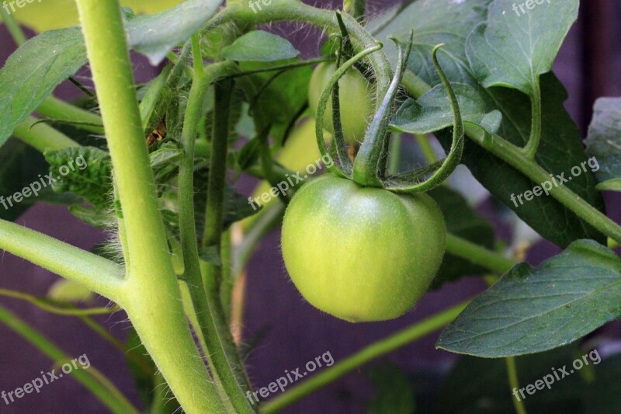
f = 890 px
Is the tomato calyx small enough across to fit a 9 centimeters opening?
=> Yep.
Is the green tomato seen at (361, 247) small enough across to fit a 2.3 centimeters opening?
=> Nope.
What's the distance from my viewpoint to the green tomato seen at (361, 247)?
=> Around 27.2 centimeters.
